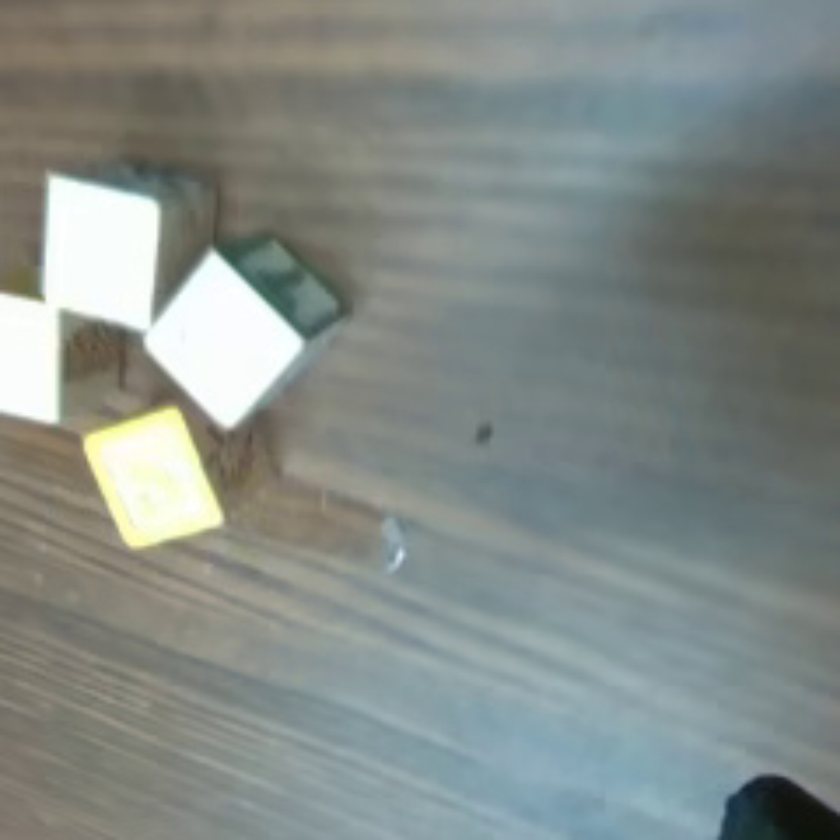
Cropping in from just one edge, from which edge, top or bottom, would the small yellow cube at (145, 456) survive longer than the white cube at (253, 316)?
top
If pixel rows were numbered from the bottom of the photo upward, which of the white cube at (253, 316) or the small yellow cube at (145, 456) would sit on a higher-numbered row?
the white cube
